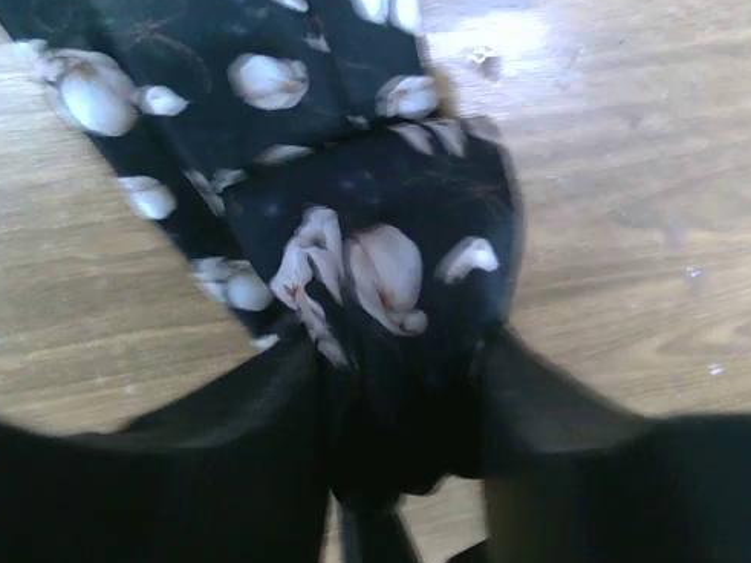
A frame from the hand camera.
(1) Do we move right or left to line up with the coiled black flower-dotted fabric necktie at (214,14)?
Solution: left
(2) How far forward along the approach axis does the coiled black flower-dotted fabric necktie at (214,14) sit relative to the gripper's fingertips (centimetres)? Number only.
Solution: 1.4
